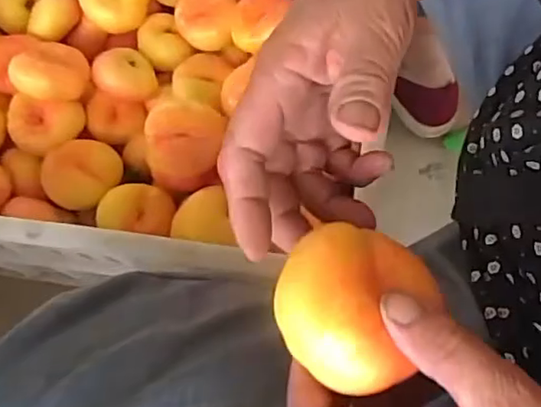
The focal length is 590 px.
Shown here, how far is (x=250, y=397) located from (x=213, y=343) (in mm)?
35

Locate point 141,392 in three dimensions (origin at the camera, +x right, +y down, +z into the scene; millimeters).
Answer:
(-55, 82, 270)

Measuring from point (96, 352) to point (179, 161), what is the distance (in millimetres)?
263

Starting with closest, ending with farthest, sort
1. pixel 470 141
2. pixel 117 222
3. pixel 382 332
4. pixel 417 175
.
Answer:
1. pixel 382 332
2. pixel 470 141
3. pixel 117 222
4. pixel 417 175

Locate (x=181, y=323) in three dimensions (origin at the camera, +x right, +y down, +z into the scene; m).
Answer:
(-0.044, 0.060, 0.308)

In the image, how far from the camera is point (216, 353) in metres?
0.292

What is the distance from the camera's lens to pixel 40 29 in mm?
621

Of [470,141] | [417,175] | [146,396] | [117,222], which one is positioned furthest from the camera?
[417,175]

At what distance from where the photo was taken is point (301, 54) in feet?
0.812

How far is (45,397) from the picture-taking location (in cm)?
26.3

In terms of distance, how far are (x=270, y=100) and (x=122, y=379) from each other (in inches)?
5.51

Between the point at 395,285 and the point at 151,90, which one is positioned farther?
the point at 151,90

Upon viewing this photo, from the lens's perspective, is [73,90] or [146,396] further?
[73,90]

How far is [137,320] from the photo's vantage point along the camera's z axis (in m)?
0.309

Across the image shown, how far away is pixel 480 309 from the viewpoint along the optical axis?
0.338 meters

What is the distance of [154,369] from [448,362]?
138mm

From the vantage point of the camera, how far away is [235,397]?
0.903 ft

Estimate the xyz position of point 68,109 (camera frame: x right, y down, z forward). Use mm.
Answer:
(-190, -90, 590)

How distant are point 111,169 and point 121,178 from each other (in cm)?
1.2

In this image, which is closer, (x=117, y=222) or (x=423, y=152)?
(x=117, y=222)

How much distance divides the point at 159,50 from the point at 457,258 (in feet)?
1.239

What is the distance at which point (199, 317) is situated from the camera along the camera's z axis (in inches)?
12.38

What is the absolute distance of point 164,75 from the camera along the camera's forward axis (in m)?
0.615
